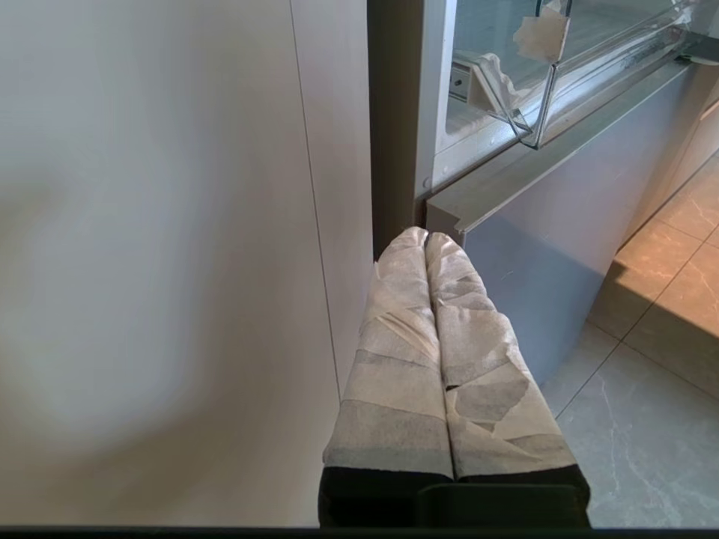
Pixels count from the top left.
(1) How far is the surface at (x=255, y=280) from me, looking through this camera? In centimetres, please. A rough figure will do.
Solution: The surface at (x=255, y=280) sits 39 centimetres from the camera.
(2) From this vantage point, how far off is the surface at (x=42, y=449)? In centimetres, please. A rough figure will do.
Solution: The z-distance from the camera to the surface at (x=42, y=449) is 33 centimetres.
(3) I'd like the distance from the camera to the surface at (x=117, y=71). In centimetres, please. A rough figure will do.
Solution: The surface at (x=117, y=71) sits 25 centimetres from the camera.
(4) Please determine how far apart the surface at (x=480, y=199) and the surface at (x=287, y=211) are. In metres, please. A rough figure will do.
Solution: The surface at (x=480, y=199) and the surface at (x=287, y=211) are 0.20 metres apart.
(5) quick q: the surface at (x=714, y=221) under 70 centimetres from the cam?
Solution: no
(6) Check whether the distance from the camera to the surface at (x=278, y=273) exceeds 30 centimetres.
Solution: yes
